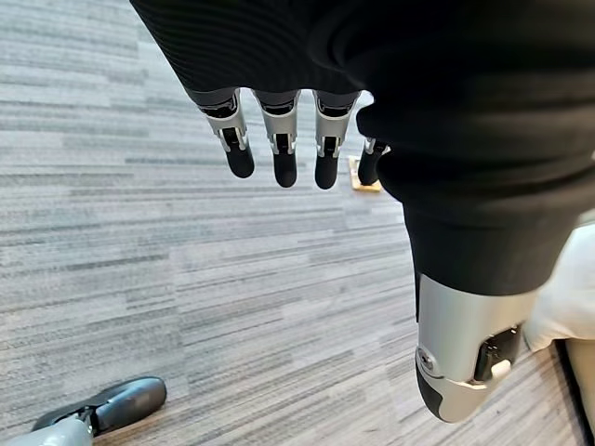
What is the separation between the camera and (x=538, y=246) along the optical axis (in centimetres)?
4.8

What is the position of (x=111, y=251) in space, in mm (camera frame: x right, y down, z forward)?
(-360, 24, 538)

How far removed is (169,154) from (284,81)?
0.626 m

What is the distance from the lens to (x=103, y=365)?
493 millimetres

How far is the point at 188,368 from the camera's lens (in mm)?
546

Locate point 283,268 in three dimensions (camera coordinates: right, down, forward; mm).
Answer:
(-51, 70, 682)

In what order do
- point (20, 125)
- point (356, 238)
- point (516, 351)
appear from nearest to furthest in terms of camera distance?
point (516, 351) → point (20, 125) → point (356, 238)

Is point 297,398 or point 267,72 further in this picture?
point 297,398

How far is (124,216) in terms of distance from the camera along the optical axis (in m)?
0.561

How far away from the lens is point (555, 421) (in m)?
1.034

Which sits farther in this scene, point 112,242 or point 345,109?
point 112,242

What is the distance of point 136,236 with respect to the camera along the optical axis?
56.0 centimetres

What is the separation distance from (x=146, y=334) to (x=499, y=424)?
1.048 meters

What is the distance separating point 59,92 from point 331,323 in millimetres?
755

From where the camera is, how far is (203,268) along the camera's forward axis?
1.967 ft

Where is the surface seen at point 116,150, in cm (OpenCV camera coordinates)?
(-38.0, -17.9, 58.5)

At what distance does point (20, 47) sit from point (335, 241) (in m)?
0.778

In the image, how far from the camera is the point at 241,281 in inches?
24.76

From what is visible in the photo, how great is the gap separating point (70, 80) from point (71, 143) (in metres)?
0.142

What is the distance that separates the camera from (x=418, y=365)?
7.8 cm

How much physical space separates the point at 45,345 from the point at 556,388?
5.103ft

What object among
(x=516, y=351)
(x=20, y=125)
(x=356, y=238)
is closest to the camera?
(x=516, y=351)

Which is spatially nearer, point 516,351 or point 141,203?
point 516,351
